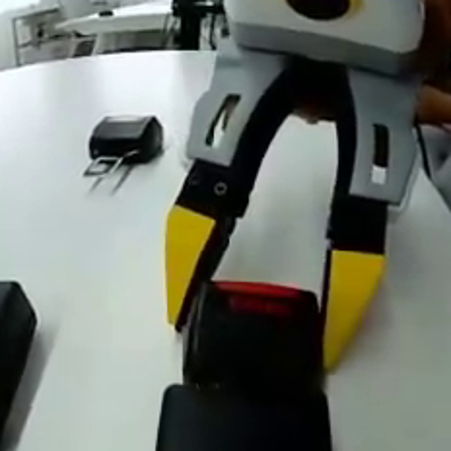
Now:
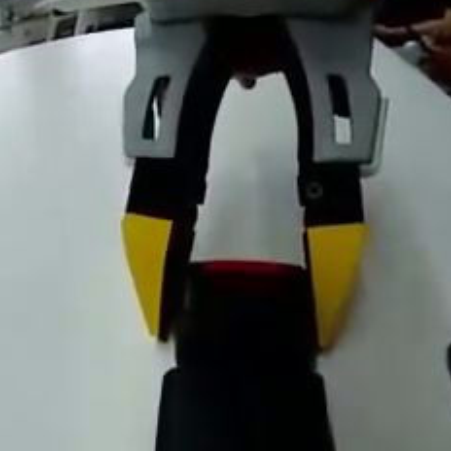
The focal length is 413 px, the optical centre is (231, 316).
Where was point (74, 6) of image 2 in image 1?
[94, 30]
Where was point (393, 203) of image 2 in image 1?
hidden
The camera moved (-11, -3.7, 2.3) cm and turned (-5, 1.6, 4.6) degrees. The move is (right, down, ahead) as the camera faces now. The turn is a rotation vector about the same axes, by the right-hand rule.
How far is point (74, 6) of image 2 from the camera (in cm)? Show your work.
In image 1: (94, 30)
Lens distortion: too large to triangulate
Depth by eye ≈ 141.3 cm
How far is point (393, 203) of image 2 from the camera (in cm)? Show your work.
In image 1: hidden, so can't triangulate
Depth by eye ≈ 23.1 cm
